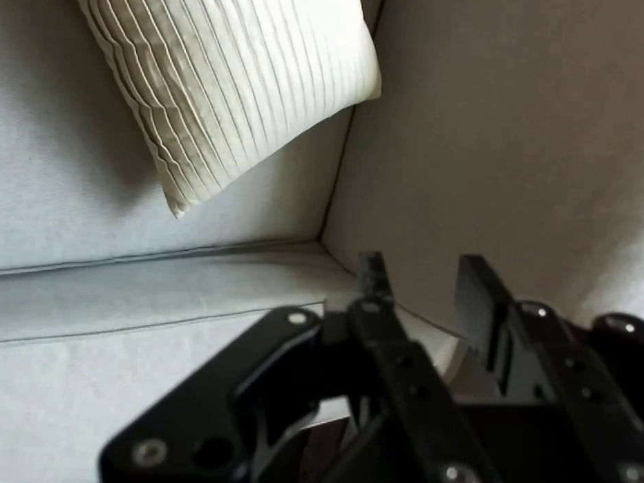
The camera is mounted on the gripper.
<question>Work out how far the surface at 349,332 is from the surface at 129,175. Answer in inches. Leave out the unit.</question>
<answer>18.6</answer>
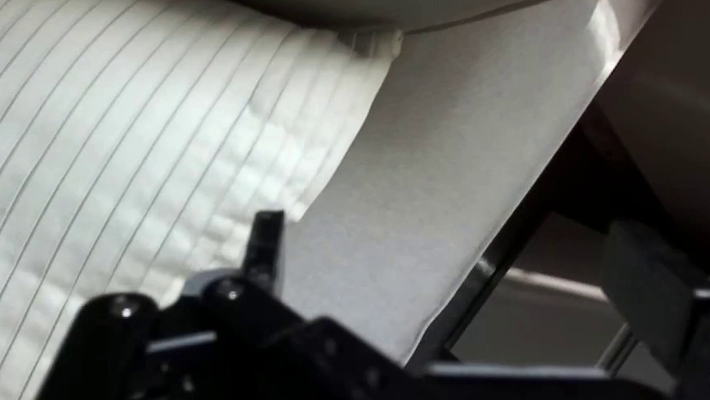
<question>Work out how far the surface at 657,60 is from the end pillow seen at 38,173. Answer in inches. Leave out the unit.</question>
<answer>28.7</answer>
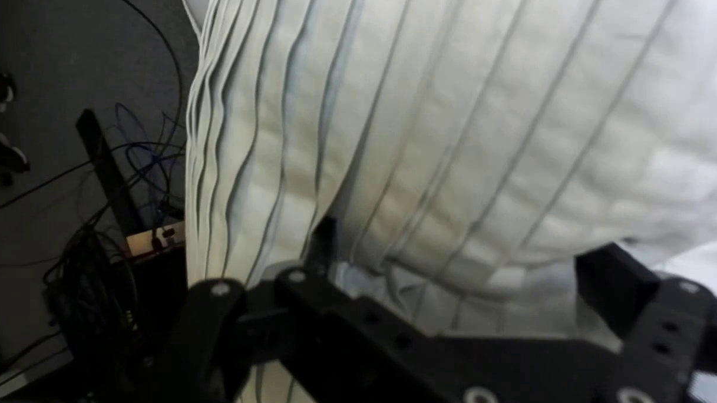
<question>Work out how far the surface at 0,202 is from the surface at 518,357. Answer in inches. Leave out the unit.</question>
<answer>99.6</answer>
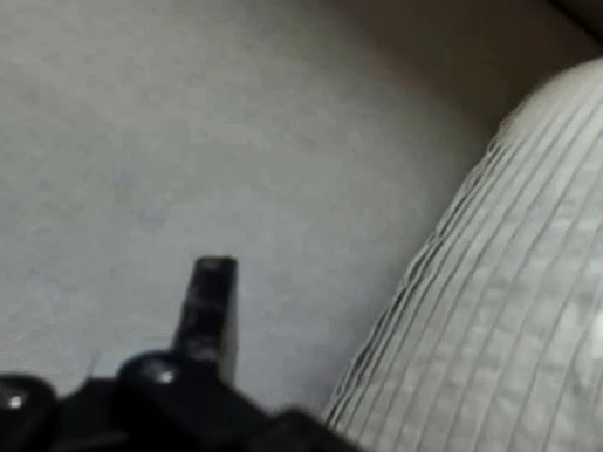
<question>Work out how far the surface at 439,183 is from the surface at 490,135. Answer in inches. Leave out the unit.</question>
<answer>1.9</answer>
